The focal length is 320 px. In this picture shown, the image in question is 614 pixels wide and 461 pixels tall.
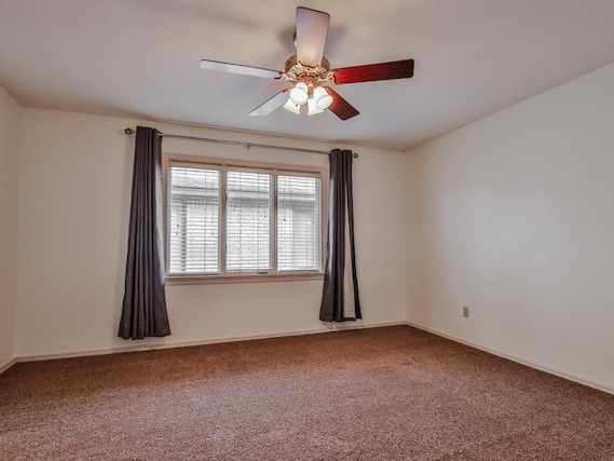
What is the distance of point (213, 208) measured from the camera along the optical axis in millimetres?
3789

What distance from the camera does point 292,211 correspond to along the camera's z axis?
413 centimetres

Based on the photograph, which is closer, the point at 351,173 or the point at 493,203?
the point at 493,203

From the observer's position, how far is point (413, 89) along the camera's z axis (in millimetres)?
2794

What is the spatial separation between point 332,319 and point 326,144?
2.27m

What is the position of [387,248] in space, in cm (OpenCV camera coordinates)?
(115, 26, 457)

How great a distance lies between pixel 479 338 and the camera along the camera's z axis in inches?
137

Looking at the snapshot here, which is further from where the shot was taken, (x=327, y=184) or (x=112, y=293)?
(x=327, y=184)

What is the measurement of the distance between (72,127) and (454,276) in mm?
4480

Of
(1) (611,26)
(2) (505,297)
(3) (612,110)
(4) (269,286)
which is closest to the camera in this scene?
(1) (611,26)

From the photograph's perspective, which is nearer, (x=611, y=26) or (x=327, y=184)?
(x=611, y=26)

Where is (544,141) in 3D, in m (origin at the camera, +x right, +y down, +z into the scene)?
(2.12, -0.79, 2.87)

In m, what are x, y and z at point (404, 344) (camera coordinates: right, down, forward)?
(1.09, 1.29, 3.63)

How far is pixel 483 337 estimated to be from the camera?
11.2 feet

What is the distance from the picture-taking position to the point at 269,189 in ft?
13.2

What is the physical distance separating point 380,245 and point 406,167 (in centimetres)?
121

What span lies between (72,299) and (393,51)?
371 centimetres

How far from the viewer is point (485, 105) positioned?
3.14 m

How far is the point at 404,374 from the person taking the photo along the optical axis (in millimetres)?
2804

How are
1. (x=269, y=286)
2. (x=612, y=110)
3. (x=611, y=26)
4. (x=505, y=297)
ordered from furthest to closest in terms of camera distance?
(x=269, y=286), (x=505, y=297), (x=612, y=110), (x=611, y=26)

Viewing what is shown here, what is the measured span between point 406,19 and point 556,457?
2.57m

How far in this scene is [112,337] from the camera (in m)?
3.41

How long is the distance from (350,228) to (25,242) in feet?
11.3
